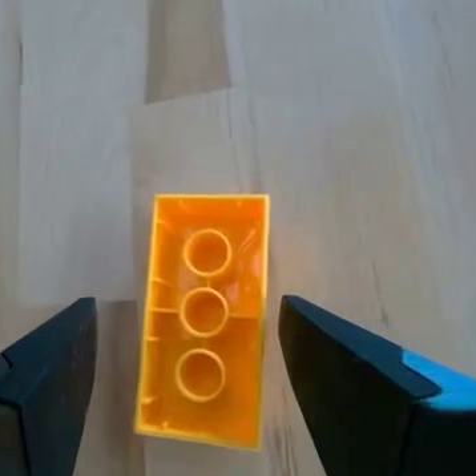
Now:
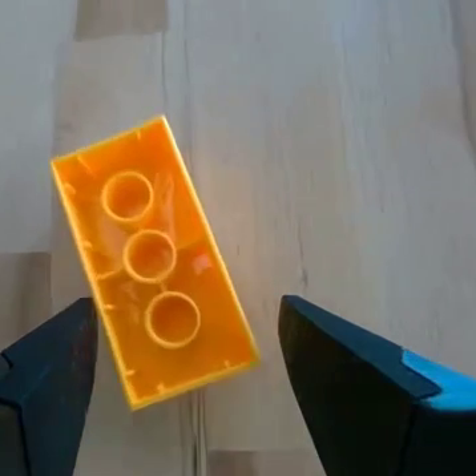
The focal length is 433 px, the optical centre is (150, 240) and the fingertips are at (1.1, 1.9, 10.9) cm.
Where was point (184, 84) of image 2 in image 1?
[250, 139]
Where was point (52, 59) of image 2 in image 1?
[125, 122]
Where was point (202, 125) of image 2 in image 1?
[271, 182]
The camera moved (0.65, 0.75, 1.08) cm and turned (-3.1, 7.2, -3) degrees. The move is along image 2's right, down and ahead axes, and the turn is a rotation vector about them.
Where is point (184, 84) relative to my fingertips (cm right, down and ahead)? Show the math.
Match in image 1: (250, 139)
Lens distortion: small
Without the rotation = (250, 139) rotated by (3.1, -7.2, 3) degrees = (201, 120)
Disparity in y = 120 − 84 = 36 px
Pixels from centre = 120 − 240 = -120 px
Depth = (focal length × move down − pixels from centre × move ahead) / disparity = (433 × 0.75 − (-120) × 1.08) / 36 = (324.75 − (-129.6)) / 36 = 454.35 / 36 = 12.6 cm
Right of the camera = (x − centre x) × depth / focal length = (184 − 150) × 12.6 / 433 = 1.0 cm
Down from the camera = (y − centre y) × depth / focal length = (84 − 240) × 12.6 / 433 = -4.5 cm
From the fingertips = (right, down, depth) − fingertips = (1.0, -4.5, 12.6) − (1.1, 1.9, 10.9) = (-0.1, -6.4, 1.7) cm
Is that point where the fingertips would close? no
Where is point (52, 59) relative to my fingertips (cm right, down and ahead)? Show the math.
Match in image 1: (125, 122)
Lens distortion: small
Without the rotation = (125, 122) rotated by (3.1, -7.2, 3) degrees = (76, 92)
Disparity in y = 92 − 59 = 33 px
Pixels from centre = 92 − 240 = -148 px
Depth = (focal length × move down − pixels from centre × move ahead) / disparity = (433 × 0.75 − (-148) × 1.08) / 33 = (324.75 − (-159.84)) / 33 = 484.59 / 33 = 14.7 cm
Right of the camera = (x − centre x) × depth / focal length = (52 − 150) × 14.7 / 433 = -3.3 cm
Down from the camera = (y − centre y) × depth / focal length = (59 − 240) × 14.7 / 433 = -6.1 cm
From the fingertips = (right, down, depth) − fingertips = (-3.3, -6.1, 14.7) − (1.1, 1.9, 10.9) = (-4.4, -8.0, 3.8) cm
Is that point where the fingertips would close? no
